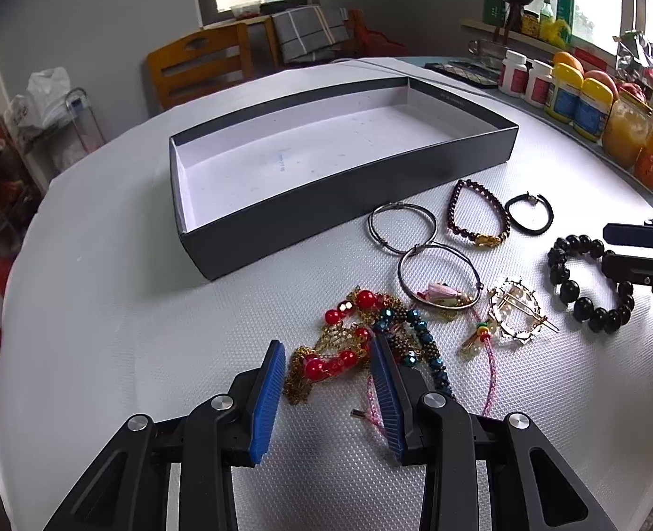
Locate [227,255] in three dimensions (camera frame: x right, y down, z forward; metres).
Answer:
(-0.057, -0.006, 0.161)

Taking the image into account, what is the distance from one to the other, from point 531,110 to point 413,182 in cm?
40.8

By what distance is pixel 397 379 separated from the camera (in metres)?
0.081

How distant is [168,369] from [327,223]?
13.0 cm

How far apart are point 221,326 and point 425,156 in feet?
0.550

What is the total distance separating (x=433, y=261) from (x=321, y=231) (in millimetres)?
73

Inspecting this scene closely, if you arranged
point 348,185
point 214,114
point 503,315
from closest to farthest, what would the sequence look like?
point 503,315 → point 348,185 → point 214,114

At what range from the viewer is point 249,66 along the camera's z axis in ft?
3.049

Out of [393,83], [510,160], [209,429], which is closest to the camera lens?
[209,429]

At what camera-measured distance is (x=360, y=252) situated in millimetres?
175

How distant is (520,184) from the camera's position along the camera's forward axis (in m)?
0.215

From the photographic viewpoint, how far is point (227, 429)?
64 mm

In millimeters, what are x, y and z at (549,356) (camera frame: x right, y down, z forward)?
(122, 49, 118)

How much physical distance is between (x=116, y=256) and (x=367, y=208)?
20.5cm

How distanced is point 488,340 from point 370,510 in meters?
0.098

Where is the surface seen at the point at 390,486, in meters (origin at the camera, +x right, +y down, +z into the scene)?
(0.026, 0.091, 0.093)

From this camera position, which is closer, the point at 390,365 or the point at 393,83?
the point at 390,365

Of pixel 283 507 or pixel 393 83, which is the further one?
pixel 393 83

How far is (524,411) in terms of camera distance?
0.103 m

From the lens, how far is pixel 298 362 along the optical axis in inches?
5.25

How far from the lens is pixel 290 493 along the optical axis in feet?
0.307

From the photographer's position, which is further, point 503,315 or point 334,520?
point 503,315

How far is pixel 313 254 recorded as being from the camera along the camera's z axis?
177mm
